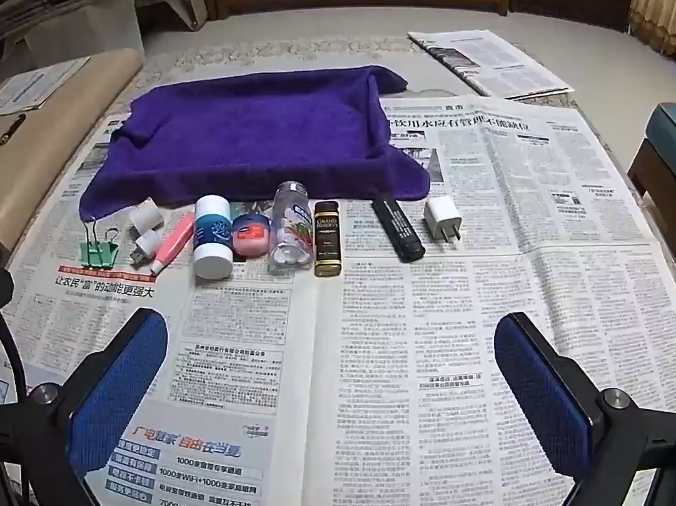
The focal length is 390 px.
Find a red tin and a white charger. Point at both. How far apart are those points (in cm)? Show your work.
Red tin: at (251, 234), depth: about 34.4 cm
White charger: at (443, 218), depth: about 33.6 cm
Offset in the image plane: about 17.4 cm
Depth offset = 34.4 - 33.6 = 0.8 cm
Distance = sqrt(offset in the image plane^2 + depth offset^2) = sqrt(17.4^2 + 0.8^2) = 17.4 cm
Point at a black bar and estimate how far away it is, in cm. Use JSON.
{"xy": [398, 228], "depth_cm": 34.9}
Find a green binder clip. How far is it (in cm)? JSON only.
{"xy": [99, 253], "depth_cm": 35.6}
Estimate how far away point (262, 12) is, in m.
2.097
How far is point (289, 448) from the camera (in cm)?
22.9
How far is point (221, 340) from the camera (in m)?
0.291
